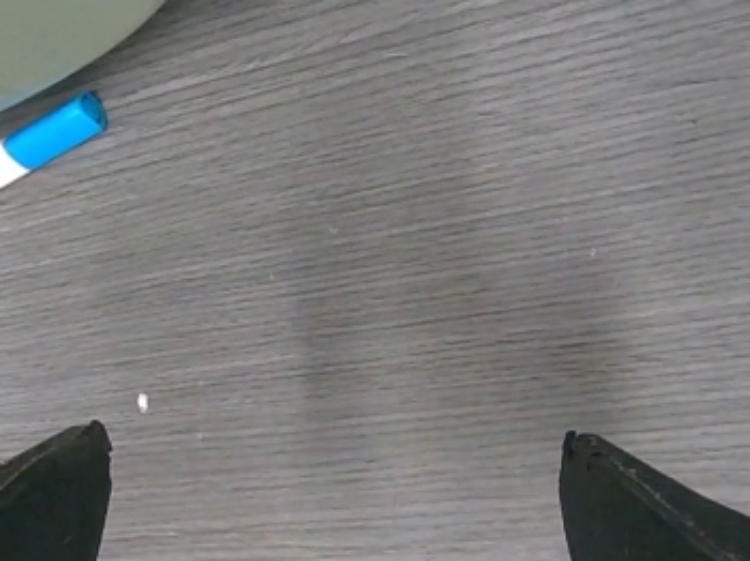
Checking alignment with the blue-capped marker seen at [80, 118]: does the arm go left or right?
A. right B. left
B. left
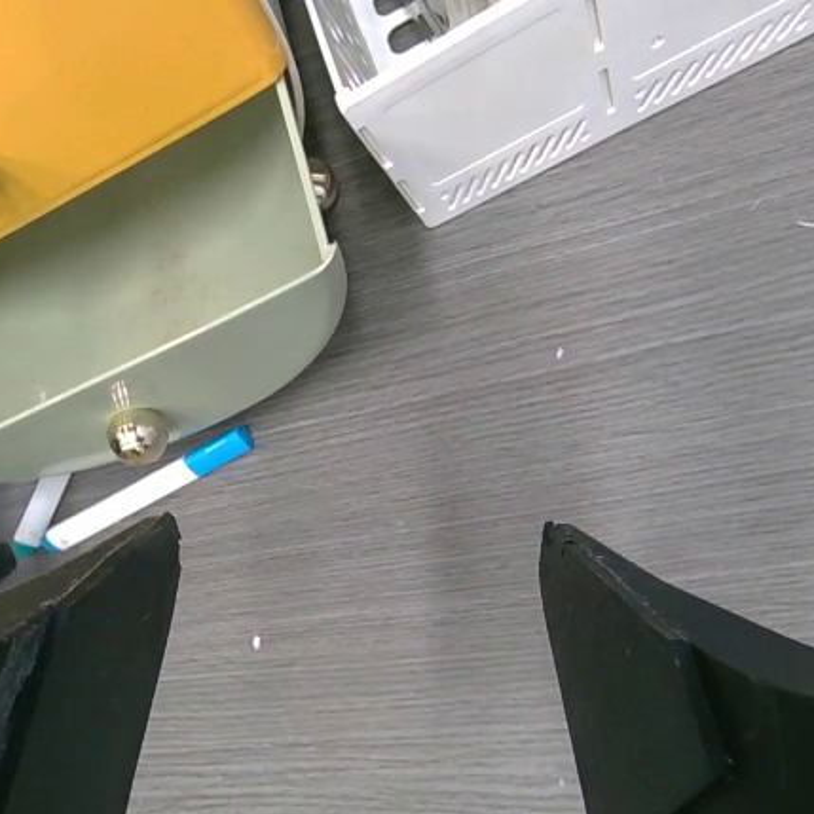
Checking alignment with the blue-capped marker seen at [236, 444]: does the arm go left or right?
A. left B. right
A. left
